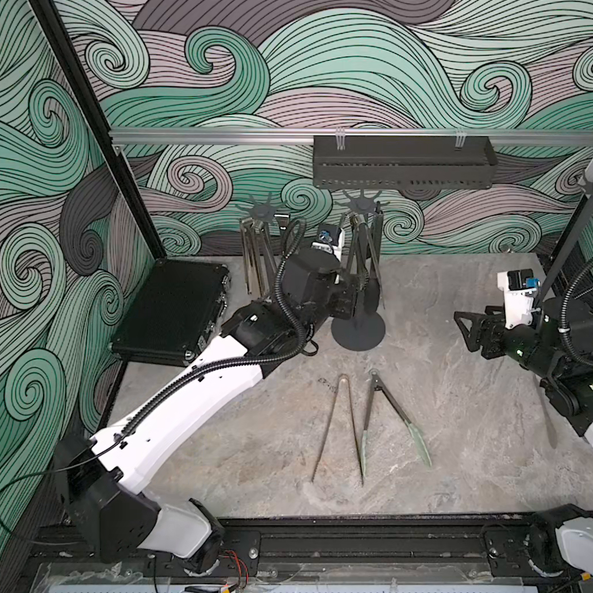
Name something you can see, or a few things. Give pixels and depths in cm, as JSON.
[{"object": "steel tongs", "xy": [252, 227], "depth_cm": 73.3}, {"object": "black tipped tongs", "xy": [373, 288], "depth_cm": 86.5}, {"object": "green tipped tongs", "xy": [375, 382], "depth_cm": 96.0}, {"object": "aluminium rail", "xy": [120, 138], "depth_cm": 96.5}]
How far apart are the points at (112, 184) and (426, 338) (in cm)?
87.3
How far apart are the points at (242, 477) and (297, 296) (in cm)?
51.0
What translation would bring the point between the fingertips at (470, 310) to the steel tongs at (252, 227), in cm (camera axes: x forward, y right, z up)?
-2.7, -39.2, 14.6
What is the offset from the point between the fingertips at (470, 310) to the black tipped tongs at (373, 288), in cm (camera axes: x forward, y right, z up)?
10.6, -17.0, 4.2
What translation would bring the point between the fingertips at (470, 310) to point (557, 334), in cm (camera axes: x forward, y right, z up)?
-20.0, 5.4, -2.3
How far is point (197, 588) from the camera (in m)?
0.736
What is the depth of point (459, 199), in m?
1.140
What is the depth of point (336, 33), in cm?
83.2
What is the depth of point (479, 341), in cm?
67.9
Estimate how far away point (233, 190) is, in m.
1.117
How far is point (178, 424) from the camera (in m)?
0.436
